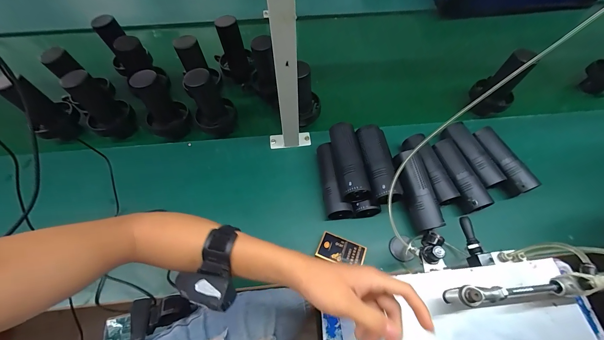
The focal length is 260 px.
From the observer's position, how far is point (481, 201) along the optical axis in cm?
51.6

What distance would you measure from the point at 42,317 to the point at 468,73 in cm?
183.4

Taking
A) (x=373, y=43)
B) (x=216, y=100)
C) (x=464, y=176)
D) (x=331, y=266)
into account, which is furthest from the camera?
(x=373, y=43)

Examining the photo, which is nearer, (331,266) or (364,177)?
(331,266)

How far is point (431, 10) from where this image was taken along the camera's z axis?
0.974 meters

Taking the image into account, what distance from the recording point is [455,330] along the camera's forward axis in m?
0.329

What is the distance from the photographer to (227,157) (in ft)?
2.038

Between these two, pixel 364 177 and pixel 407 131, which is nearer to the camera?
pixel 364 177

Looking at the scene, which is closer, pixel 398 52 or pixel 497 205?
pixel 497 205

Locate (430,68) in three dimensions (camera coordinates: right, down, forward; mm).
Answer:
(369, -291, 740)

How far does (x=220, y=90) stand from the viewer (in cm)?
66.1

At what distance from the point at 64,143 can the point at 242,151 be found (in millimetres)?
444

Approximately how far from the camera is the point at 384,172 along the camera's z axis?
1.583ft

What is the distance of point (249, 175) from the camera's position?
0.587 metres

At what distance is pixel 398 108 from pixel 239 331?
716 millimetres

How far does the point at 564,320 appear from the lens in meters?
0.338

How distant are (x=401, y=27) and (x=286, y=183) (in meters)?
0.896

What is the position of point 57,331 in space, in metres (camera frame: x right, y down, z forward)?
(-1.023, 0.674, 1.076)

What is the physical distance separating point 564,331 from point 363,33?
3.520 feet

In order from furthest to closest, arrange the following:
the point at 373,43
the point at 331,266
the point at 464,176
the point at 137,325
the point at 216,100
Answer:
the point at 373,43 > the point at 216,100 > the point at 464,176 > the point at 137,325 > the point at 331,266

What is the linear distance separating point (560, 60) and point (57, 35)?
1763 millimetres

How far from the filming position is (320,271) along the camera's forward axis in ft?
0.920

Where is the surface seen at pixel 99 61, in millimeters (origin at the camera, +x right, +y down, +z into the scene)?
(-820, -439, 1045)
